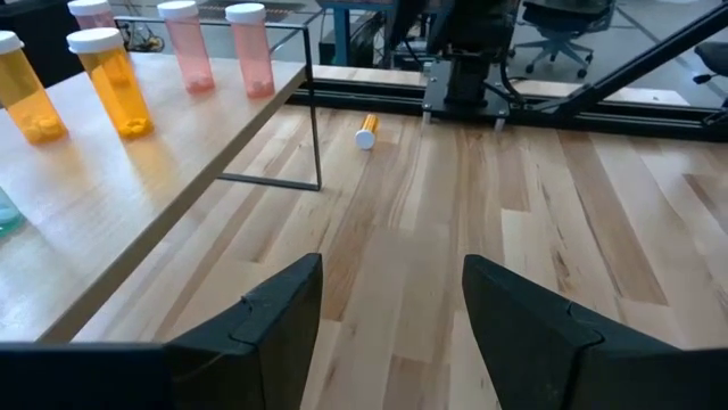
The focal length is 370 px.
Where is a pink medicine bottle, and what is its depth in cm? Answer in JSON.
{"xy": [248, 32], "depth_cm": 26.7}
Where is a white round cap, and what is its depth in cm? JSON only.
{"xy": [94, 40], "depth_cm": 20.3}
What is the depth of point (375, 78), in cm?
68.4
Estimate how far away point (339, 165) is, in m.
0.471
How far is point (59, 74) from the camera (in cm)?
261.1
